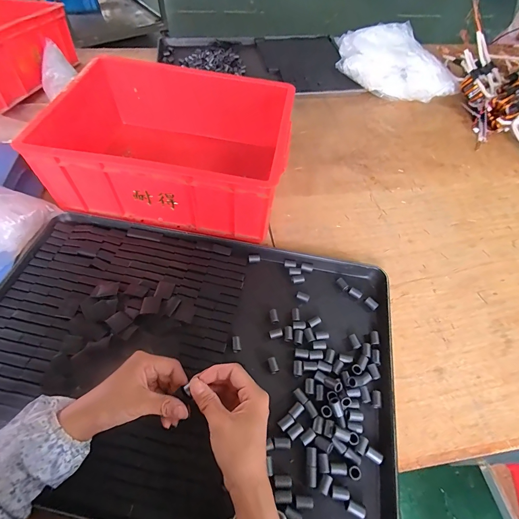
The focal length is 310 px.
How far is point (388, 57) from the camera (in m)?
0.835
